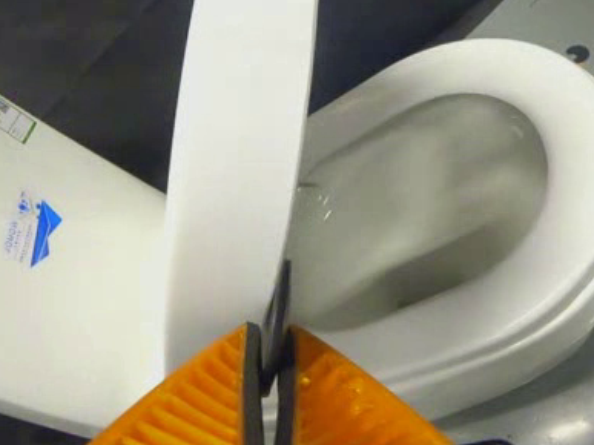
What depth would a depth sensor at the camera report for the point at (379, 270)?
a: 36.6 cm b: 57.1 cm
b: 57.1 cm

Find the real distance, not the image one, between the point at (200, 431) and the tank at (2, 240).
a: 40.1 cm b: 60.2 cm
a: 40.1 cm

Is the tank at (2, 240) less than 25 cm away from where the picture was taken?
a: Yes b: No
b: No

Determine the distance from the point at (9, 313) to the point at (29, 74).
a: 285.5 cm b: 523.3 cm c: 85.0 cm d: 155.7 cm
c: 85.0 cm

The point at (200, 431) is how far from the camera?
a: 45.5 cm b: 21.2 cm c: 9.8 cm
c: 9.8 cm

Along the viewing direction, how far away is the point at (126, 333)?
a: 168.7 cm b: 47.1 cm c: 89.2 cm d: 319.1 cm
b: 47.1 cm

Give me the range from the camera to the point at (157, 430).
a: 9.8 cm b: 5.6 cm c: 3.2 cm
a: 9.8 cm

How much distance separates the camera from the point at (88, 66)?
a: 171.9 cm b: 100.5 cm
b: 100.5 cm

